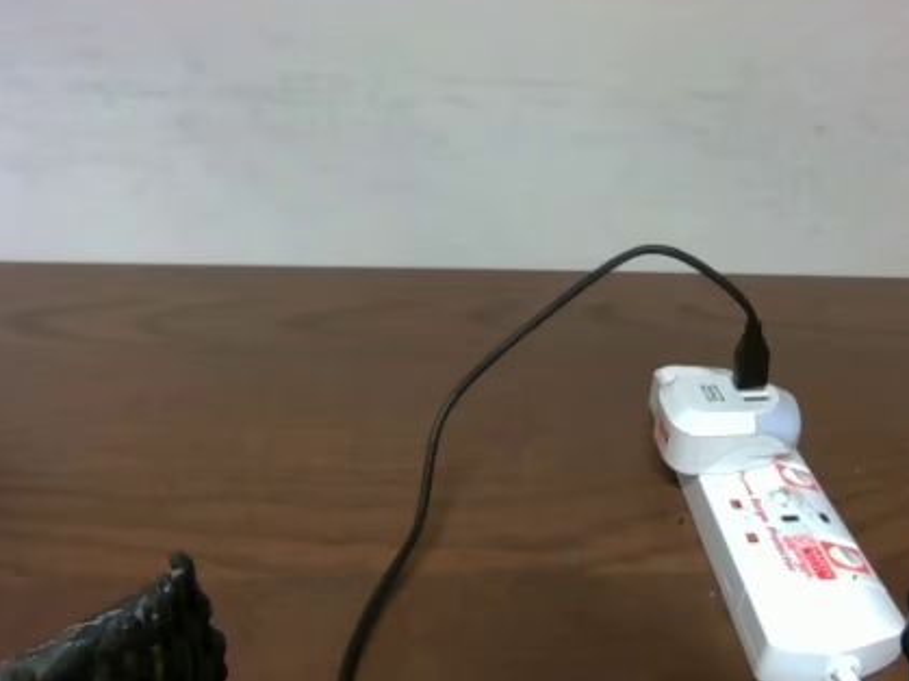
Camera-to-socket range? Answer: 29.8 cm
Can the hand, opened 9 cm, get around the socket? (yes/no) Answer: yes
